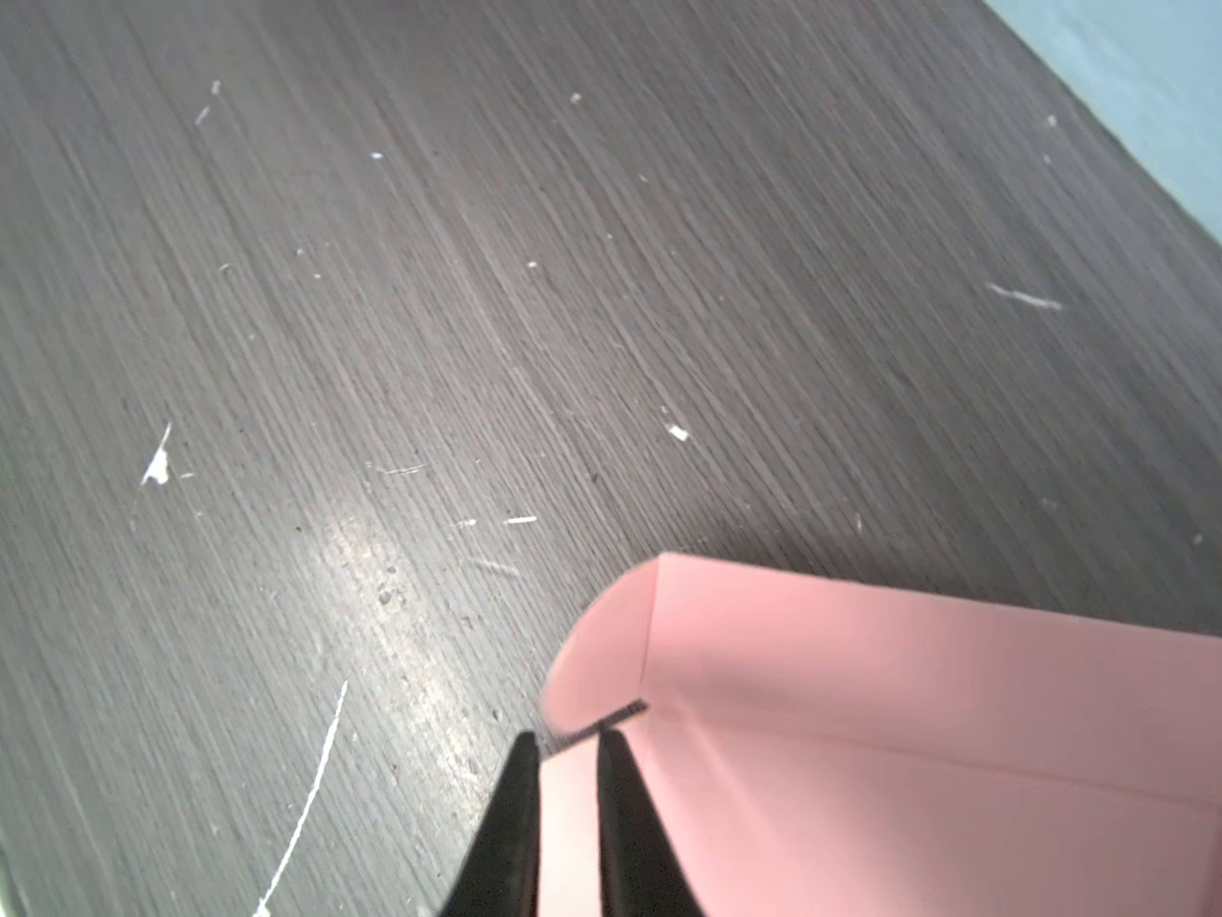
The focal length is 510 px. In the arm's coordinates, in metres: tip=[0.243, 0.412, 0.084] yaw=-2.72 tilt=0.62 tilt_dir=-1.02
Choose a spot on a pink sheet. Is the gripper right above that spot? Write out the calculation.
Pink sheet: at (897, 753)
Where the gripper would land: (585, 667)
Offset right in the image ≈ 0.092 m
Offset up in the image ≈ -0.023 m
Image right, in the arm's axes = (cos(yaw), sin(yaw)) = (cos(-2.72), sin(-2.72)) = (-0.912, -0.409)
Image up, in the arm's axes = (-sin(yaw), cos(yaw)) = (0.409, -0.912)
Move = offset right × image right + offset up × image up = 0.092 × (-0.912, -0.409) + (-0.023) × (0.409, -0.912) = (-0.093, -0.017) m
Target = tip + move = (0.243, 0.412) + (-0.093, -0.017) = (0.150, 0.395) m
Distance to move = √((-0.093)² + (-0.017)²) = 0.095 m
Lined up (within 0.02 m)? 0.095 ≥ 0.02, so no
